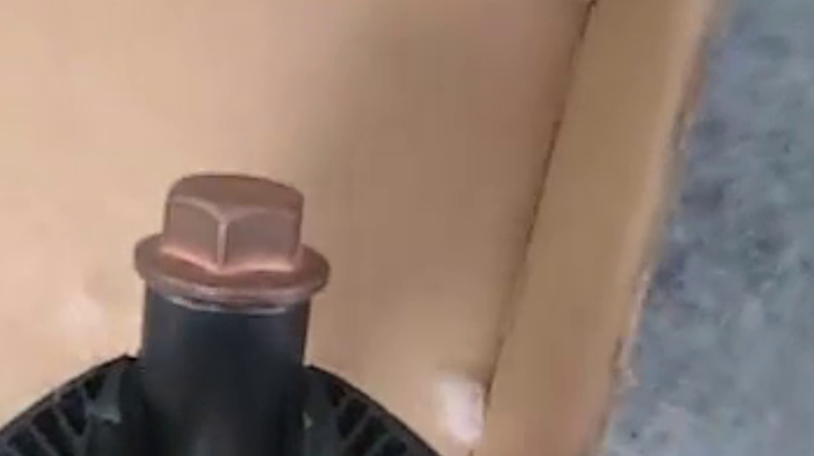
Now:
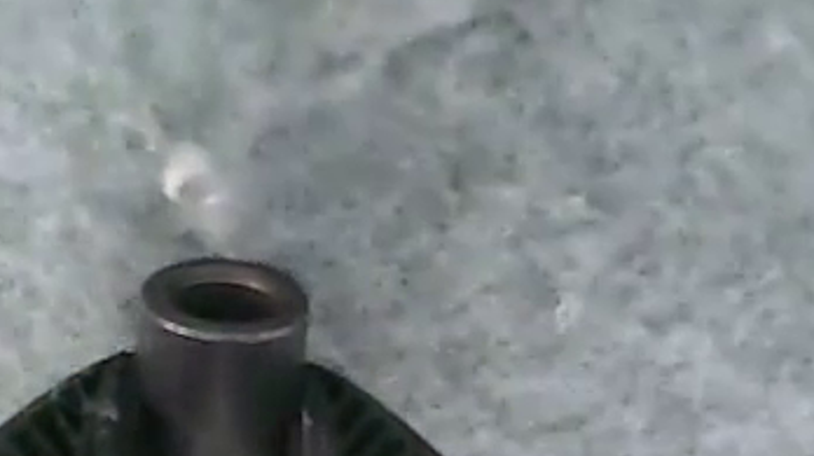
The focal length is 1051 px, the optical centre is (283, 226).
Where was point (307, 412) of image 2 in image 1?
on the gripper
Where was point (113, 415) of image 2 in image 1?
on the gripper
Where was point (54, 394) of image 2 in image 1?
on the gripper
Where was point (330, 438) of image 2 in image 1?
on the gripper
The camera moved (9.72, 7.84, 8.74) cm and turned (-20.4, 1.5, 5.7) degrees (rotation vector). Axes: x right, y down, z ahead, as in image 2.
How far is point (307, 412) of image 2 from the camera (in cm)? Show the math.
Match in image 1: it moves with the camera, so can't triangulate
Depth by eye ≈ 11.6 cm
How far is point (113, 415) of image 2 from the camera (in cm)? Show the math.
Match in image 1: it moves with the camera, so can't triangulate
Depth by eye ≈ 11.1 cm
